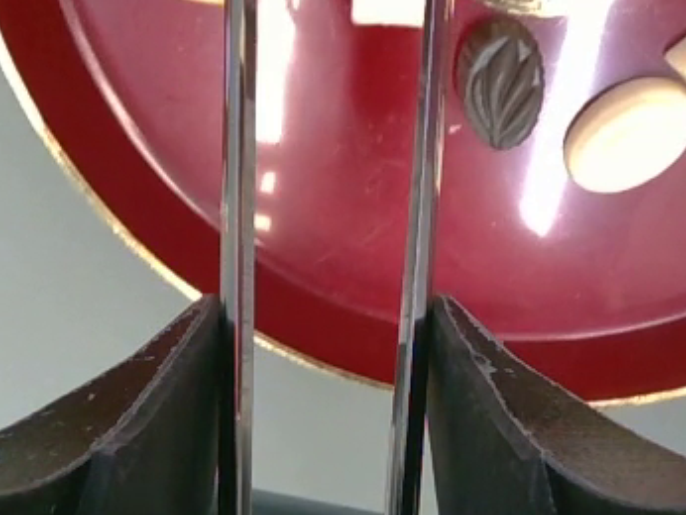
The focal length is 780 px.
Say the depth of the point at 597,254.
A) 478 mm
B) 243 mm
B

Range to the point at 191,18?
A) 987 mm
B) 467 mm
C) 2083 mm
D) 221 mm
D

How far does the camera sit from the point at 8,161?
A) 154 mm
B) 250 mm
C) 406 mm
B

